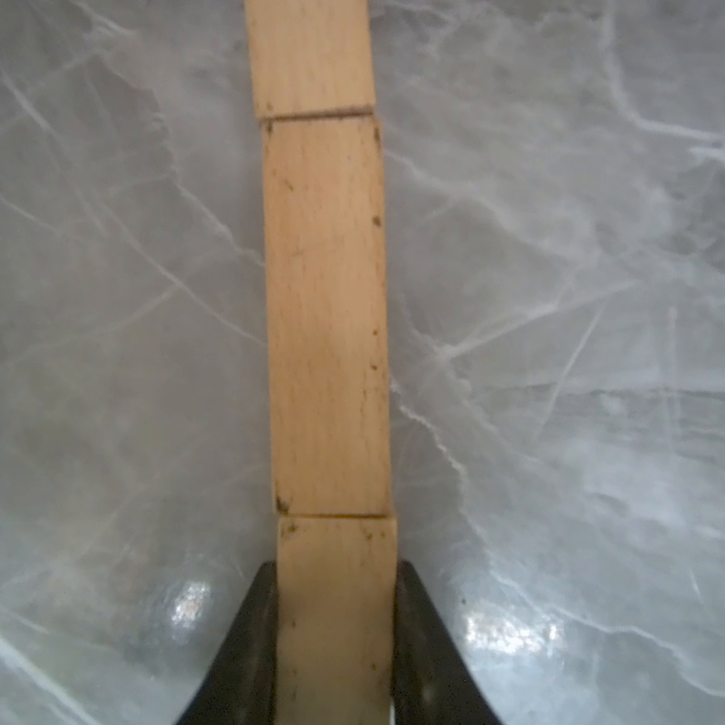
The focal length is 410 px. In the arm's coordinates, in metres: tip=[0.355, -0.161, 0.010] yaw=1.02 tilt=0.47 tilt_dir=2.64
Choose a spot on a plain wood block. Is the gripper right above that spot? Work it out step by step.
Plain wood block: pixel (337, 554)
Where the gripper would land: (333, 587)
Gap right in the image ≈ 0.001 m
Gap up in the image ≈ 0.012 m
Image right, in the arm's axes = (cos(yaw), sin(yaw)) = (cos(1.02), sin(1.02)) = (0.523, 0.852)
Image up, in the arm's axes = (-sin(yaw), cos(yaw)) = (-0.852, 0.523)
Move = gap right × image right + gap up × image up = 0.001 × (0.523, 0.852) + 0.012 × (-0.852, 0.523) = (-0.010, 0.007) m
Target = tip + move = (0.355, -0.161) + (-0.010, 0.007) = (0.345, -0.154) m
Length of the move = √((-0.010)² + 0.007²) = 0.012 m
Lined up (within 0.02 m)? 0.012 < 0.02, so yes
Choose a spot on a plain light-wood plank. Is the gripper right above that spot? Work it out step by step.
Plain light-wood plank: pixel (309, 38)
Where the gripper would land: (333, 587)
Gap right in the image ≈ -0.005 m
Gap up in the image ≈ 0.110 m
Image right, in the arm's axes = (cos(yaw), sin(yaw)) = (cos(1.02), sin(1.02)) = (0.523, 0.852)
Image up, in the arm's axes = (-sin(yaw), cos(yaw)) = (-0.852, 0.523)
Move = gap right × image right + gap up × image up = -0.005 × (0.523, 0.852) + 0.110 × (-0.852, 0.523) = (-0.096, 0.053) m
Target = tip + move = (0.355, -0.161) + (-0.096, 0.053) = (0.259, -0.108) m
Length of the move = √((-0.096)² + 0.053²) = 0.110 m
Lined up (within 0.02 m)? 0.110 ≥ 0.02, so no
